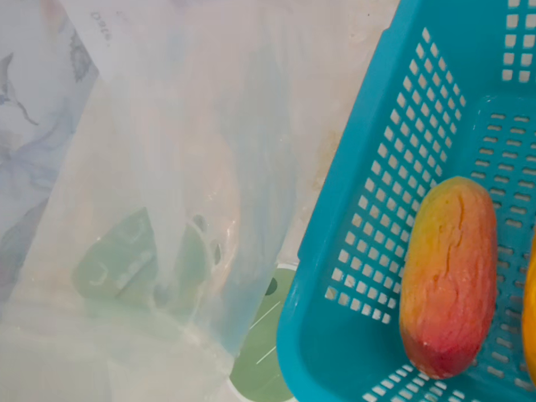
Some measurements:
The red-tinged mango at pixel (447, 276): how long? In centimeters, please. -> 11.1
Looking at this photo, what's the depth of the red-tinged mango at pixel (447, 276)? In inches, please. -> 8.4
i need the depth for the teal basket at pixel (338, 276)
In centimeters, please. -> 21.7
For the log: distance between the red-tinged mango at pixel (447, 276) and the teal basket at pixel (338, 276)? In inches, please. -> 2.4
